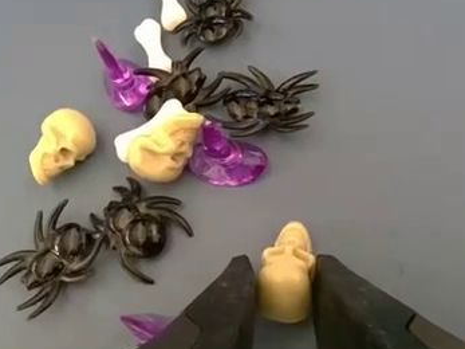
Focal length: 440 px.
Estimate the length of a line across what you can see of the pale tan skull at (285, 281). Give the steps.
Physical size ~ 2.6 cm
Opposite edges: (281, 322), (291, 222)
Size in pixels = sqrt((291 - 281)**2 + (322 - 222)**2) = 100 px
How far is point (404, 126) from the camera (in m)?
0.118
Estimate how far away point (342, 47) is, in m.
0.131
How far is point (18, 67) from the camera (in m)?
0.160
